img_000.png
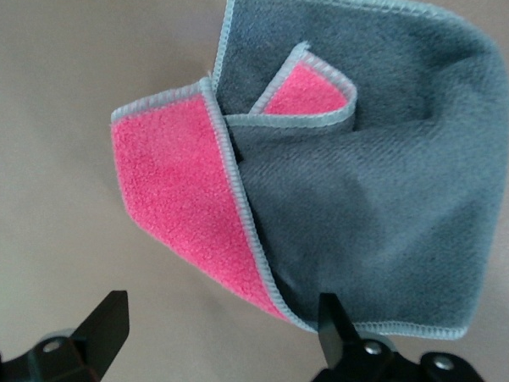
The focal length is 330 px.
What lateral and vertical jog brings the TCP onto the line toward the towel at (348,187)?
5.4cm right, 5.9cm up
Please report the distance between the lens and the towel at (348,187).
about 14.3cm
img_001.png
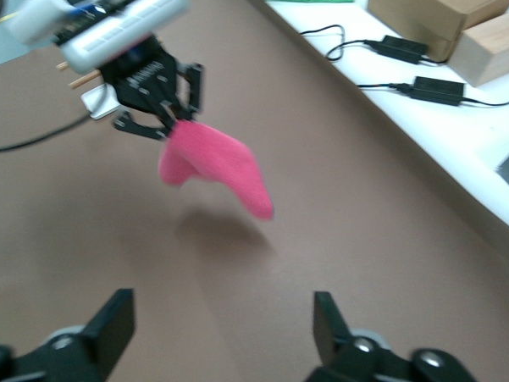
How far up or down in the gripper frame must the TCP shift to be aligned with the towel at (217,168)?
4.2cm up
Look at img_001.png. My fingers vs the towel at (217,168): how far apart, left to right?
2.9cm left
